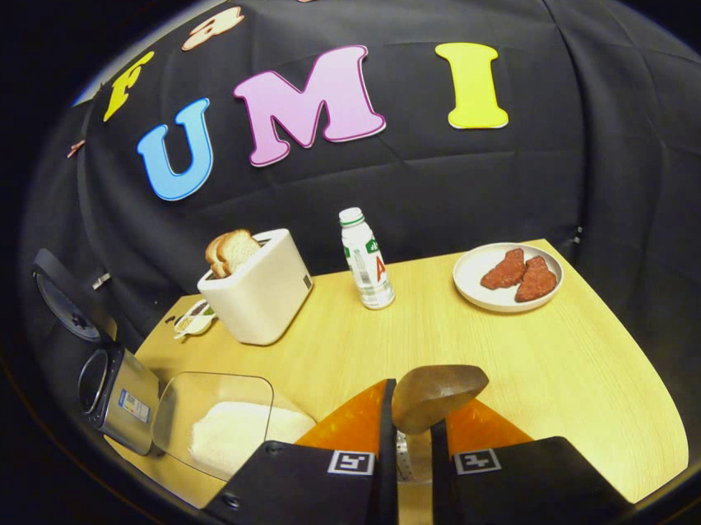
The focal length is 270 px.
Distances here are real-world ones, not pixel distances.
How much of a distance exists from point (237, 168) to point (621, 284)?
116.8 centimetres

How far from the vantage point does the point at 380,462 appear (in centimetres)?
6.2

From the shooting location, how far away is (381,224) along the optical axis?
0.686 metres

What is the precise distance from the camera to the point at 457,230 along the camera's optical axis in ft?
2.195

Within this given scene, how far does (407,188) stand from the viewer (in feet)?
2.070

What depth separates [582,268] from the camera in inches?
24.16

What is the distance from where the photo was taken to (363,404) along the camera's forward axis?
0.103 metres

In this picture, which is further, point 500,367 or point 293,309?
point 293,309

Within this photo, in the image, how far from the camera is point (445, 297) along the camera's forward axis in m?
0.438

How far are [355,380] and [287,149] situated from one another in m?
0.597

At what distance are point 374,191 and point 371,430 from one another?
630mm

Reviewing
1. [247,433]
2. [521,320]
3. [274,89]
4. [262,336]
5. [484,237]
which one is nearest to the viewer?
[247,433]

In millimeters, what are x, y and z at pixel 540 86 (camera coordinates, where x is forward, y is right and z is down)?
(419, 470, -570)

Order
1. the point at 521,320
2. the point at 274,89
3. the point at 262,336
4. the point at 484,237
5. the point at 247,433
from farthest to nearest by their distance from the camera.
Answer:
the point at 484,237 → the point at 274,89 → the point at 262,336 → the point at 521,320 → the point at 247,433

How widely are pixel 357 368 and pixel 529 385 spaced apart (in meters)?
0.236

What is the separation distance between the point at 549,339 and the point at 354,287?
399 mm

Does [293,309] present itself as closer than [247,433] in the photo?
No

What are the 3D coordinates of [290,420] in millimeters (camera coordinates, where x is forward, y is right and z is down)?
(265, -87, 216)

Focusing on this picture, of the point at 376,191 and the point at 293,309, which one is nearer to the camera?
the point at 293,309

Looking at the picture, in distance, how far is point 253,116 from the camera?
0.553 metres

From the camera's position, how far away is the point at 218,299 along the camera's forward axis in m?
0.416

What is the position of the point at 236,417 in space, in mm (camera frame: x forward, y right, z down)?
(285, -179, 239)

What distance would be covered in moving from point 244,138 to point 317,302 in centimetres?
51.6
